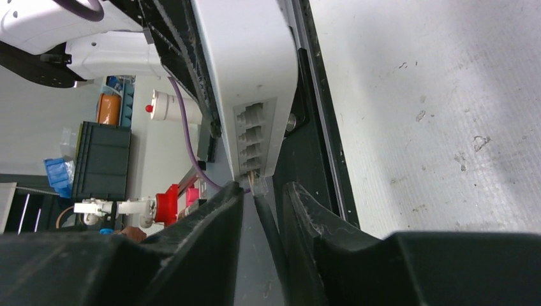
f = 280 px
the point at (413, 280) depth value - 0.030 m
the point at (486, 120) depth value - 0.223 m
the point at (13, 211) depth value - 2.138 m
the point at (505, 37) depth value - 0.218 m
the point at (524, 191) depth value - 0.198 m
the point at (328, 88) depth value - 0.400 m
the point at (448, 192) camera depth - 0.243 m
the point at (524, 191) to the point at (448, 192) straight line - 0.052 m
